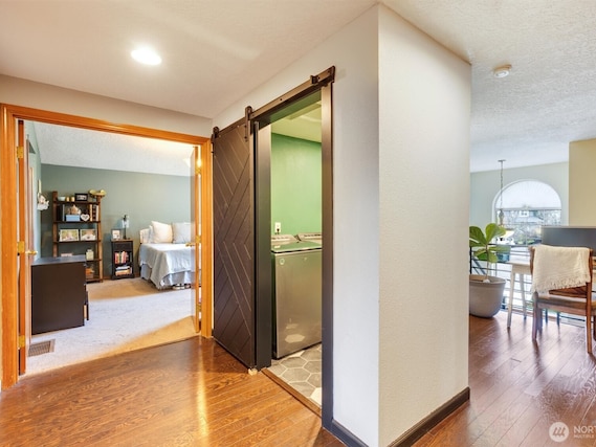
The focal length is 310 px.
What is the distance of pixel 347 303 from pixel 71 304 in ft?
11.7

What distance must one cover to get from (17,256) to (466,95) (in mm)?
3484

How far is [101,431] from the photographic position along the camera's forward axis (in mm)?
1862

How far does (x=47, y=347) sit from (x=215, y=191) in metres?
2.26

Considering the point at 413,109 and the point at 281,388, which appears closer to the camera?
the point at 413,109

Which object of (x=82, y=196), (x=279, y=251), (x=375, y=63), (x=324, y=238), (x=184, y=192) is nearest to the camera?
(x=375, y=63)

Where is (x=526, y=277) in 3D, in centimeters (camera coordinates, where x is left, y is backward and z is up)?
(-418, -543, -100)

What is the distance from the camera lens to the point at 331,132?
175cm

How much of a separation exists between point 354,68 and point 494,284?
329 cm

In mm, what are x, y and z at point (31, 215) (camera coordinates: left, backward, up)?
(2979, -3562, 94)

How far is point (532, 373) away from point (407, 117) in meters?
2.31

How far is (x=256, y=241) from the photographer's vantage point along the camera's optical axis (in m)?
2.50

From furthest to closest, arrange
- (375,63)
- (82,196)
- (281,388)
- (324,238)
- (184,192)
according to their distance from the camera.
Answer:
(184,192) > (82,196) > (281,388) > (324,238) > (375,63)

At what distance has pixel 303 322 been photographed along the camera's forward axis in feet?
9.56

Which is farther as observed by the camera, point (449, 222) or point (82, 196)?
point (82, 196)

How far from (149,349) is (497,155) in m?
5.81

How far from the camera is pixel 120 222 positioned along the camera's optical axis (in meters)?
6.86

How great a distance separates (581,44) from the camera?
5.77ft

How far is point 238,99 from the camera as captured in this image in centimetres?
270

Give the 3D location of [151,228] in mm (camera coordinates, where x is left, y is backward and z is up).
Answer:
(3224, -6895, -115)

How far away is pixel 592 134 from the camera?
3.68 metres

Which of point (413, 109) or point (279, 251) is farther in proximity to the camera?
point (279, 251)

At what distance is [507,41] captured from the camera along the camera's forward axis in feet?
5.73
